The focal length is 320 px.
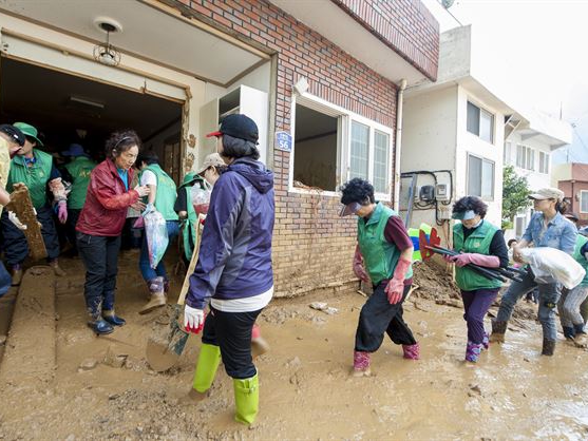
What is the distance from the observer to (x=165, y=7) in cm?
316

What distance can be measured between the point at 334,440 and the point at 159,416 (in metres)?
1.08

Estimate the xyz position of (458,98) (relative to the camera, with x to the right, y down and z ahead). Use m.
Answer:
(3.60, -2.68, 7.34)

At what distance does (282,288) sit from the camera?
4.35 metres

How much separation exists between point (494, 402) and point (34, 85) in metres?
7.51

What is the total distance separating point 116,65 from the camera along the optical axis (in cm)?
382

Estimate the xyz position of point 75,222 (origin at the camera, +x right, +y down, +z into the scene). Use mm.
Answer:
(-2965, 22, 4249)

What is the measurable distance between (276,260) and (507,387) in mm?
2628

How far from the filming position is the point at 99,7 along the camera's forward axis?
312 cm

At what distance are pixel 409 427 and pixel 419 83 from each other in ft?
22.0

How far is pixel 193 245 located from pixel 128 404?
1.56 metres

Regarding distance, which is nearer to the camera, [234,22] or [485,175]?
[234,22]

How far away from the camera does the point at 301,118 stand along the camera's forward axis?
23.5 feet

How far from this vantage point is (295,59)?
4323 mm

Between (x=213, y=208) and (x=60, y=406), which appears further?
(x=60, y=406)

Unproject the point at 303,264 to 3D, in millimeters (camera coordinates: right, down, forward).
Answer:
(126, 625, 4638)

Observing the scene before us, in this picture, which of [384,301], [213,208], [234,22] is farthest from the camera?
[234,22]

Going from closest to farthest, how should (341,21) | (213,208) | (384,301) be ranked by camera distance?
(213,208) → (384,301) → (341,21)

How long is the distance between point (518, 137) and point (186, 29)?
49.7 ft

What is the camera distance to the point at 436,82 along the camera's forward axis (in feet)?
23.4

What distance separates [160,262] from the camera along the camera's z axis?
3546mm

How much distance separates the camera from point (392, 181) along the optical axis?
20.5 feet

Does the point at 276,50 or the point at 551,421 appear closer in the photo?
the point at 551,421
